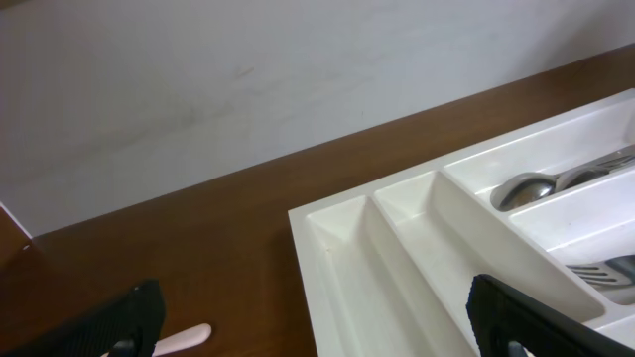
> If a left-to-right scan line sweeps across the photo, does it pass the gripper before or after the spoon seen at <530, 186>?
Before.
> If you swept your gaze across the photo from one side edge to the other, which edge, right or left, should you start from to reach the spoon seen at <530, 186> as late as possible?
Left.
